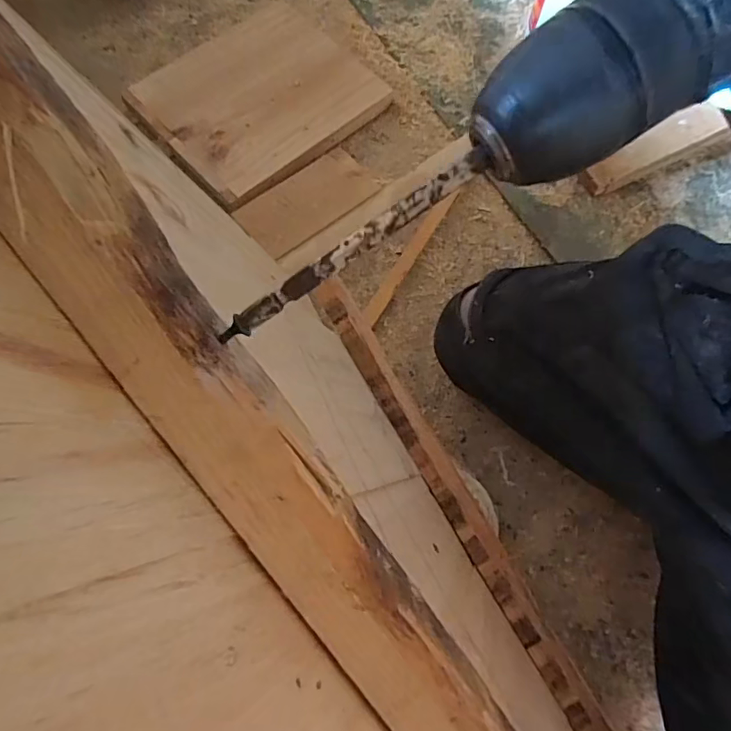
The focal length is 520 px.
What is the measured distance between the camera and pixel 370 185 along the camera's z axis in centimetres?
77.1

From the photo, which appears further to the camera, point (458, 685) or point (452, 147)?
point (452, 147)

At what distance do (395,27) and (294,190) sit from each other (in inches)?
16.89

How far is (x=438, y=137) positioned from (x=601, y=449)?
1.880 ft

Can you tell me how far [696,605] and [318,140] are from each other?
2.407 feet

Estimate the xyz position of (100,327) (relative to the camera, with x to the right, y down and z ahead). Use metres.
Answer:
(-0.064, -0.009, 0.127)

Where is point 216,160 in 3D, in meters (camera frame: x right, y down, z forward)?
(-0.226, -0.311, 0.776)

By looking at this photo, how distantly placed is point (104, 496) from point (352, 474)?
0.595 feet

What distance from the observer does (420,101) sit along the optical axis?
85.0cm

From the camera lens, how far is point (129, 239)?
0.432 ft

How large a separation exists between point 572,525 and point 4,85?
0.675 meters

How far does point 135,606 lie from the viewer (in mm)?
103

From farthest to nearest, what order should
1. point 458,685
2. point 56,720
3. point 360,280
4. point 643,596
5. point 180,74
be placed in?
point 180,74 > point 360,280 > point 643,596 > point 458,685 > point 56,720

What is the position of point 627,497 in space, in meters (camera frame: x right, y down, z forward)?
(0.243, 0.121, 0.489)

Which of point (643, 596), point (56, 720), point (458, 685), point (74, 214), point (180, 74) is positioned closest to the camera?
point (56, 720)

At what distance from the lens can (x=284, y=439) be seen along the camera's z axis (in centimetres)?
14.9

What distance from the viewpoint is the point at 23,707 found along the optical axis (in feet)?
0.249

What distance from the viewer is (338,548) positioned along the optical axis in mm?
152

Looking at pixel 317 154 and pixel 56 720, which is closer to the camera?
pixel 56 720

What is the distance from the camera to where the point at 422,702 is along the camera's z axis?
0.163m

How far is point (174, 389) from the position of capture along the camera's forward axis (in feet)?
0.435

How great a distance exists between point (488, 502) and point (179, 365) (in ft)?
1.829

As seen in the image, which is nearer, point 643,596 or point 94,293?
point 94,293
